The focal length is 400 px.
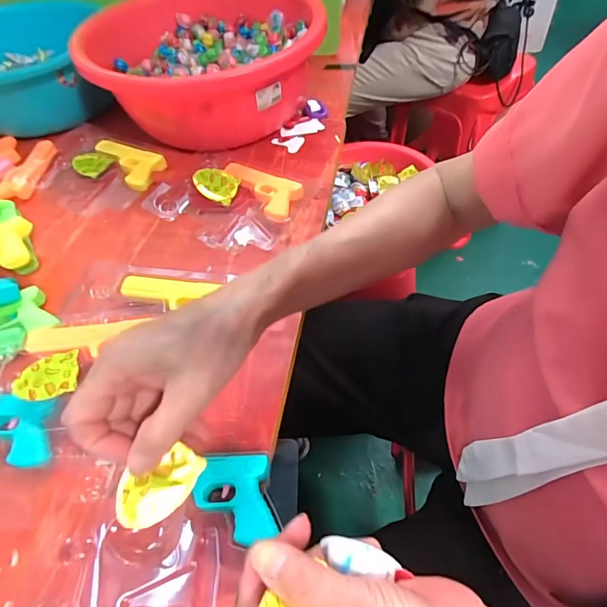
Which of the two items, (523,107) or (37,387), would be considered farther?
(37,387)

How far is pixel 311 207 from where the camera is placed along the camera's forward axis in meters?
0.485

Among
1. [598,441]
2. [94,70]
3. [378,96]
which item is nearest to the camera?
[598,441]

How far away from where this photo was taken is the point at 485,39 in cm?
90.2

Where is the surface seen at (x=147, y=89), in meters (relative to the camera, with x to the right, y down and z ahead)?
(-0.169, -0.234, 0.468)

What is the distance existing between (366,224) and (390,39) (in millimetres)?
852

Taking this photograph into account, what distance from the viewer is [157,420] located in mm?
242

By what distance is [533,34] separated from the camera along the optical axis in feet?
4.180

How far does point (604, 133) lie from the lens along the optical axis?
0.671 feet

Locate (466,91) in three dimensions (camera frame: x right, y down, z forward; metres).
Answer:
(0.413, -0.531, 1.002)

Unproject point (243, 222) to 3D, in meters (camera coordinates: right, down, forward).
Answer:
(-0.067, -0.092, 0.472)

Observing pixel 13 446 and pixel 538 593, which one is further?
pixel 13 446

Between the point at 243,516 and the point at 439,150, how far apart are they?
155.7cm

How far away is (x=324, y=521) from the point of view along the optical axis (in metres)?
0.796

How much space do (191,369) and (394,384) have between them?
1.004 feet

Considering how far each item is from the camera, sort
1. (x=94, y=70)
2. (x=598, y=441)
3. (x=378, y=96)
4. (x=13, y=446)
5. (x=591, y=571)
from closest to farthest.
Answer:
1. (x=598, y=441)
2. (x=591, y=571)
3. (x=13, y=446)
4. (x=94, y=70)
5. (x=378, y=96)

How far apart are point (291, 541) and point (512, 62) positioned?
117.0cm

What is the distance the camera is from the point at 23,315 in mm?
421

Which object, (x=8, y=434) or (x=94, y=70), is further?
(x=94, y=70)

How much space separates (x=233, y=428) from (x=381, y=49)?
957 millimetres

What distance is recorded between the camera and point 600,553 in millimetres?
235

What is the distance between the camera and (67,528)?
0.305m

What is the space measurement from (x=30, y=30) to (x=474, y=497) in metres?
0.932
